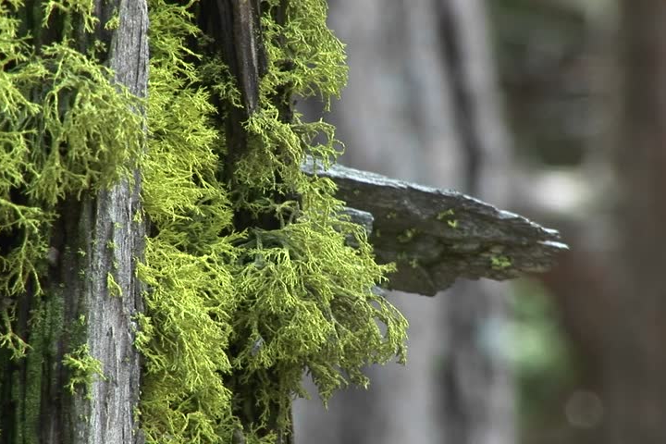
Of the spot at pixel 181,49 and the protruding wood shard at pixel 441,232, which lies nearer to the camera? the spot at pixel 181,49
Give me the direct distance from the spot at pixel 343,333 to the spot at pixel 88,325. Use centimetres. 13.4 centimetres
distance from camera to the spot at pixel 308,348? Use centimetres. 68.6 centimetres
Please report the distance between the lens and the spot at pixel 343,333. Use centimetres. 69.8 centimetres
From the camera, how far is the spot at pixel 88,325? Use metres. 0.620 metres
